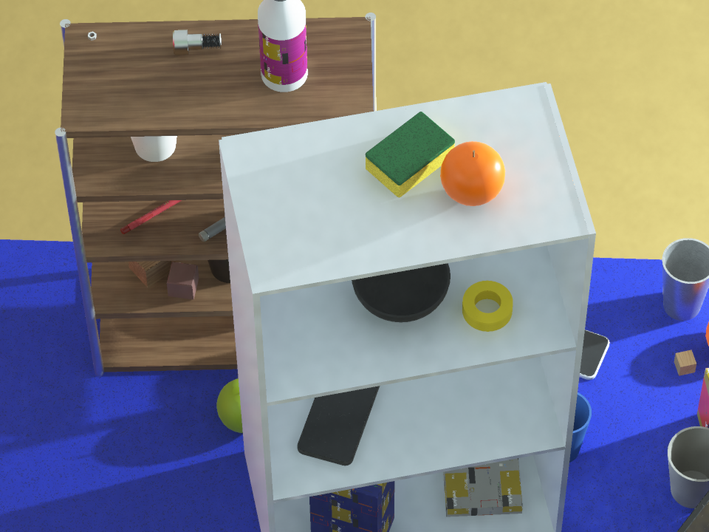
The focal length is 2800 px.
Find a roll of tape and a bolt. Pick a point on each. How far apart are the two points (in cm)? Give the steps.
Roll of tape: pixel (482, 318), depth ≈ 333.9 cm
Bolt: pixel (193, 41), depth ≈ 346.3 cm
Difference in the image plane ≈ 48.9 cm
Depth difference = 346.3 − 333.9 = 12.4 cm
Total distance = √(difference in the image plane² + depth difference²) = √(48.9² + 12.4²) = 50.4 cm
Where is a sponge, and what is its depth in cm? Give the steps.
Pixel: (409, 154)
Edges: (377, 179), (442, 129)
Size in the image = √((442 − 377)² + (179 − 129)²) = 82 px
Real size ≈ 9.4 cm
Depth = focal length × real size / size in the image = 2800 × 9.4 / 82 = 321.0 cm
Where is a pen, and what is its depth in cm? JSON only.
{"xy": [148, 216], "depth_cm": 367.7}
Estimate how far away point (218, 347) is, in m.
3.901
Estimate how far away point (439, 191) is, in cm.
317.0
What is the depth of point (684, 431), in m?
3.728
